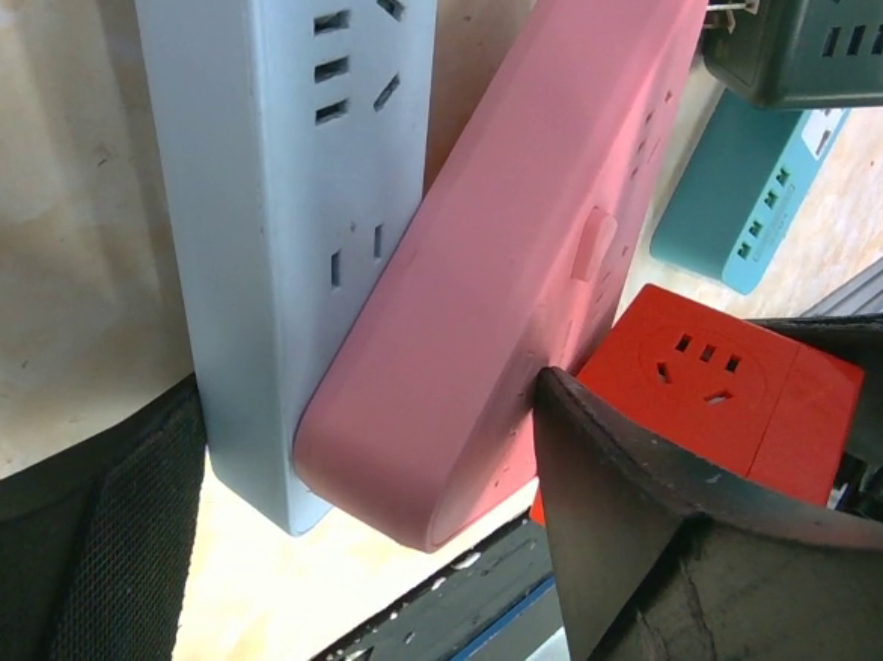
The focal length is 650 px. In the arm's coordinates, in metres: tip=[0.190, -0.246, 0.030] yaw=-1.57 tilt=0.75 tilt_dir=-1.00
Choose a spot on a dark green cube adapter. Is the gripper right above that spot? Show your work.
Dark green cube adapter: pixel (858, 29)
Going straight down, the gripper lands at: (373, 384)
Offset right in the picture ~ 0.150 m
Offset up in the picture ~ 0.069 m
Picture right, in the arm's axes = (cos(yaw), sin(yaw)) = (cos(-1.57), sin(-1.57)) = (0.001, -1.000)
Picture up, in the arm's axes = (-sin(yaw), cos(yaw)) = (1.000, 0.001)
Move = offset right * picture right + offset up * picture up = 0.150 * (0.001, -1.000) + 0.069 * (1.000, 0.001) = (0.069, -0.150) m
Target = tip + move = (0.190, -0.246) + (0.069, -0.150) = (0.259, -0.396) m
Length of the move = sqrt(0.069**2 + (-0.150)**2) = 0.165 m
Lined up (within 0.02 m)? 0.165 >= 0.02, so no
